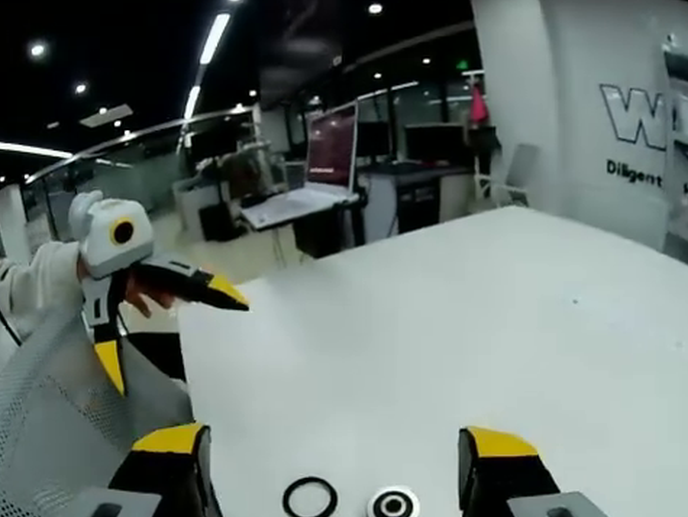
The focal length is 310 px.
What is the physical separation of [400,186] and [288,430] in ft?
6.703

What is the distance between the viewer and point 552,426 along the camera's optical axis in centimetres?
22.6

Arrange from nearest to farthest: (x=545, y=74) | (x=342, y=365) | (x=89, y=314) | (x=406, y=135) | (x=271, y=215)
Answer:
1. (x=89, y=314)
2. (x=342, y=365)
3. (x=271, y=215)
4. (x=545, y=74)
5. (x=406, y=135)

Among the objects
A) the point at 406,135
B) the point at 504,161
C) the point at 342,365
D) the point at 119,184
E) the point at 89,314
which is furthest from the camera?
the point at 119,184

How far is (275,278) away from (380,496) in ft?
1.623

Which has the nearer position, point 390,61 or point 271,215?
point 271,215

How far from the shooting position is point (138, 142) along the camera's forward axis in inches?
162.97

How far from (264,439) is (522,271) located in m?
0.555

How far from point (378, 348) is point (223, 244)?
3.291 metres

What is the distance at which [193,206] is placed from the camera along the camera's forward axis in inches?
136.59

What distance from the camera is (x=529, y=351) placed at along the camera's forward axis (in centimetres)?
34.0

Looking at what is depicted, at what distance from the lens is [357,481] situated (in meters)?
0.214

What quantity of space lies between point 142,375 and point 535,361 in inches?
19.01

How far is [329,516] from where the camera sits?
7.19 inches

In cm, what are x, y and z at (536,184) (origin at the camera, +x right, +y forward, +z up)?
(142.0, 190.0, 56.5)

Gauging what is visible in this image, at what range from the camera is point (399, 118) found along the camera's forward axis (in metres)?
3.876

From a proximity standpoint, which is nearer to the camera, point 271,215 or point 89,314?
point 89,314

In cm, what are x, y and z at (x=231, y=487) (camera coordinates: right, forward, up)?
(-10.2, 20.7, -20.7)

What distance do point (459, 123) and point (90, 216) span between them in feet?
11.214

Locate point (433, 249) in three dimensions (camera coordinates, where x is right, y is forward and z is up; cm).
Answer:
(21.0, 69.5, 2.2)

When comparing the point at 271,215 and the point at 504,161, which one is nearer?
the point at 271,215

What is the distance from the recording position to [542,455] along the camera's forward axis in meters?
0.199

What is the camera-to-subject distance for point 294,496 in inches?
7.95
